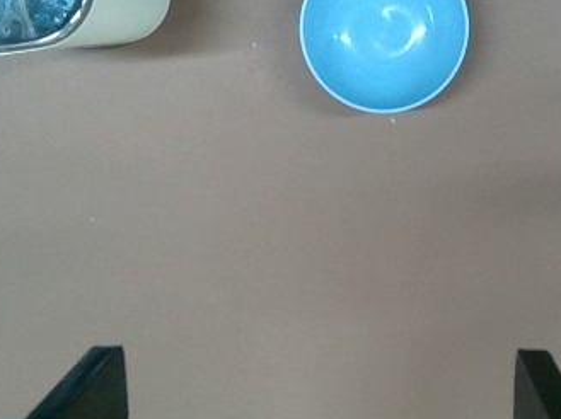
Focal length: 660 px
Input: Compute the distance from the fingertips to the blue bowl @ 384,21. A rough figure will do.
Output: 17 inches
